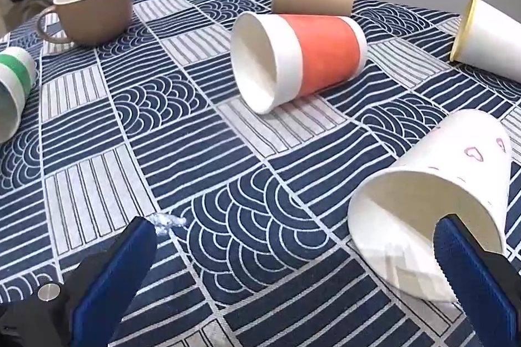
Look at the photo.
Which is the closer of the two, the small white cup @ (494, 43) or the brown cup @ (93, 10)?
the small white cup
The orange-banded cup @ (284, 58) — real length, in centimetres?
approx. 10.7 centimetres
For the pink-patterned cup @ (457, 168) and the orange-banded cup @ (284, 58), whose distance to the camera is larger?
the orange-banded cup
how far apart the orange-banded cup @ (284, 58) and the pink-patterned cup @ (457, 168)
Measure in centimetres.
approx. 13.3 centimetres
